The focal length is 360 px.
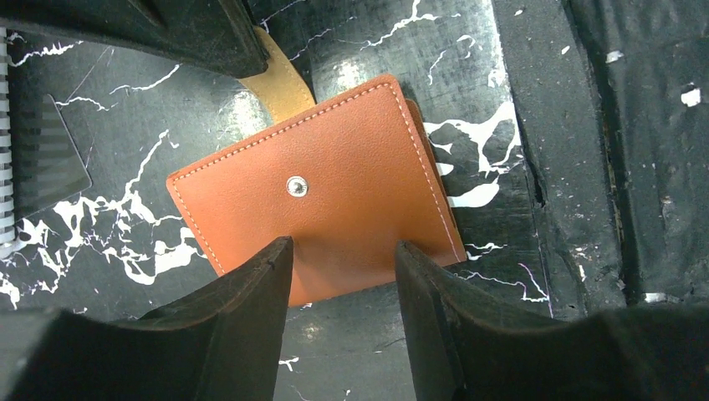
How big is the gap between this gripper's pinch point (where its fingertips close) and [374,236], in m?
0.014

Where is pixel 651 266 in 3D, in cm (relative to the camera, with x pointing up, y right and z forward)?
(-2.5, 12.2, 14.3)

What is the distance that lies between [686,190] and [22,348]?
0.189m

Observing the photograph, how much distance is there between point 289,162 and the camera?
14.4 centimetres

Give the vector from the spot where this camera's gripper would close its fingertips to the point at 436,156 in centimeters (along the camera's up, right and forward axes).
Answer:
(3.7, 3.9, 0.2)

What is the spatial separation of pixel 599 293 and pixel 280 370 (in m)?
0.160

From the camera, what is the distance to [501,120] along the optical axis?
0.141 meters

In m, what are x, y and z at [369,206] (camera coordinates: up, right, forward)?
(-0.001, 0.009, 0.145)

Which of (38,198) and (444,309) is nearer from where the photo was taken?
(444,309)

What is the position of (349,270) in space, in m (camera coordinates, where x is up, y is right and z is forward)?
(-0.029, 0.001, 0.156)

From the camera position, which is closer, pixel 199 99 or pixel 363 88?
pixel 363 88

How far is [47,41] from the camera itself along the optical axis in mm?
186

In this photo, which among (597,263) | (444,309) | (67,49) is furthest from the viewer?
(67,49)

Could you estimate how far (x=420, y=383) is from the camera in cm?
10.2

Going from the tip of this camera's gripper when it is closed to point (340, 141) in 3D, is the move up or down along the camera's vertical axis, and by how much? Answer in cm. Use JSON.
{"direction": "up", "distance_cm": 4.2}

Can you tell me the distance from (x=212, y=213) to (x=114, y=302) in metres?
0.114

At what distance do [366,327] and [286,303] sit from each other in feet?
0.190

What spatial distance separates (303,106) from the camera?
0.154 metres

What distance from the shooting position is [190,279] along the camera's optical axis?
19.7cm

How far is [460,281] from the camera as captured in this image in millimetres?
99

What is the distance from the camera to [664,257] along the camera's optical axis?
0.141 meters

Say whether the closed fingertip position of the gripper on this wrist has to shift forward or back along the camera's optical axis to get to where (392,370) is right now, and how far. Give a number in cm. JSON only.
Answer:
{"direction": "forward", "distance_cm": 2.9}

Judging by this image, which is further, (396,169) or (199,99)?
(199,99)

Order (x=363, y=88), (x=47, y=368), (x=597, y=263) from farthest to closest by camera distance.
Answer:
1. (x=597, y=263)
2. (x=363, y=88)
3. (x=47, y=368)

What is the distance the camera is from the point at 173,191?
6.17 inches
